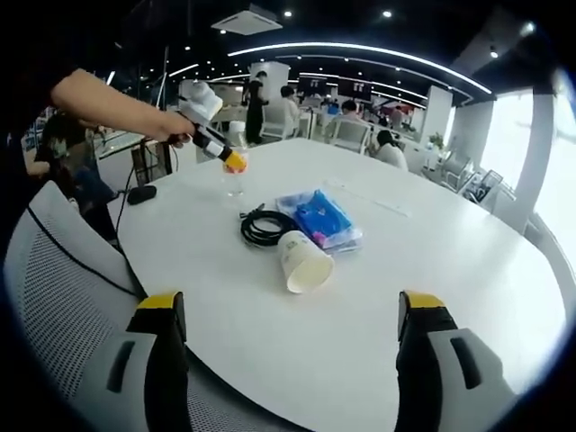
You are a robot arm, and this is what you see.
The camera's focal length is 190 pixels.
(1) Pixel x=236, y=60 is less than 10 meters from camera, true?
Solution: yes
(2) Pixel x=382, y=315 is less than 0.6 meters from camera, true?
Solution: yes
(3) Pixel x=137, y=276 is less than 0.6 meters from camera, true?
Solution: yes
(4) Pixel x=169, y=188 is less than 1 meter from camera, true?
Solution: yes
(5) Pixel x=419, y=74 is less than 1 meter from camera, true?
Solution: no
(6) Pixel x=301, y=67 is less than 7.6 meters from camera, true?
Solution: yes
